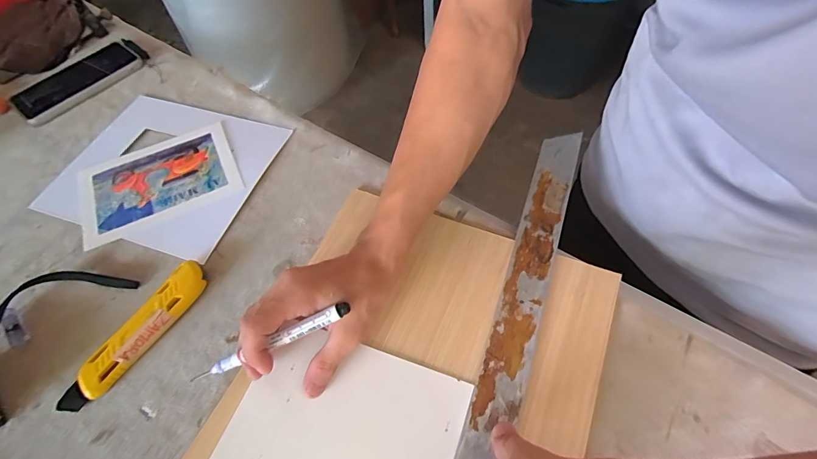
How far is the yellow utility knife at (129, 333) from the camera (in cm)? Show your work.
Opposite edges: (202, 266), (60, 411)
Actual span across the view ≈ 17.6 cm
Apparent span = √((202 - 60)² + (411 - 266)²) = 203 px
Focal length ≈ 410 px
Depth = focal length × actual span / apparent span = 410 × 17.6 / 203 = 35.5 cm
